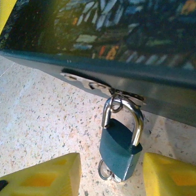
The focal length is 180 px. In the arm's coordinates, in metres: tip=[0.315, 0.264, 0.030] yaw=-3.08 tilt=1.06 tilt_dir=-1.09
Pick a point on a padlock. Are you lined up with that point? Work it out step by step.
Padlock: at (119, 148)
Where the gripper would land if it went straight down: (111, 161)
Gap right in the picture ≈ 0.008 m
Gap up in the picture ≈ 0.005 m
Picture right, in the arm's axes = (cos(yaw), sin(yaw)) = (cos(-3.08), sin(-3.08)) = (-0.998, -0.062)
Picture up, in the arm's axes = (-sin(yaw), cos(yaw)) = (0.062, -0.998)
Move = gap right × picture right + gap up × picture up = 0.008 × (-0.998, -0.062) + 0.005 × (0.062, -0.998) = (-0.008, -0.005) m
Target = tip + move = (0.315, 0.264) + (-0.008, -0.005) = (0.307, 0.259) m
Distance to move = √((-0.008)² + (-0.005)²) = 0.009 m
Lined up (within 0.02 m)? 0.009 < 0.02, so yes
